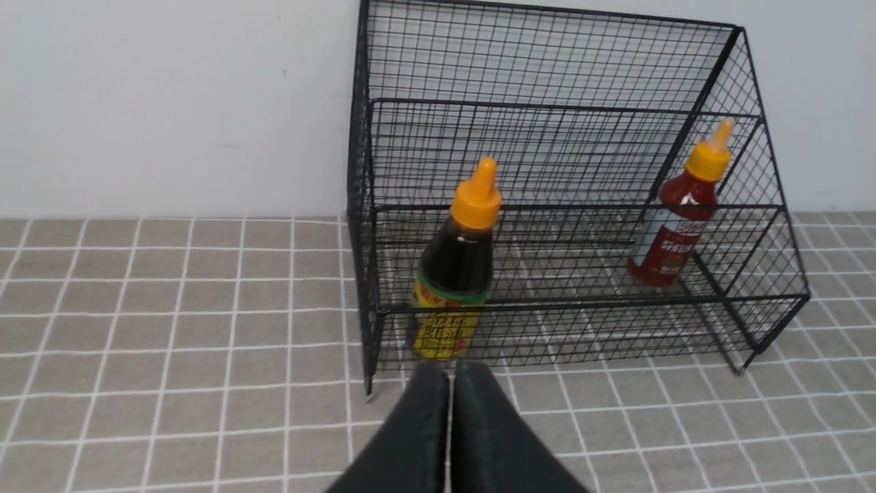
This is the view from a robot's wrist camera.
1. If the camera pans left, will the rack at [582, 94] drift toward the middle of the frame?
No.
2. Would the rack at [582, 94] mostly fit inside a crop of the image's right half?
Yes.
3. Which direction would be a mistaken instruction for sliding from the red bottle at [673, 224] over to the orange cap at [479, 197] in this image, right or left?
Right.
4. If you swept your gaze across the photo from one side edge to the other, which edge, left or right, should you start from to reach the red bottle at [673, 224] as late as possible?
Left.
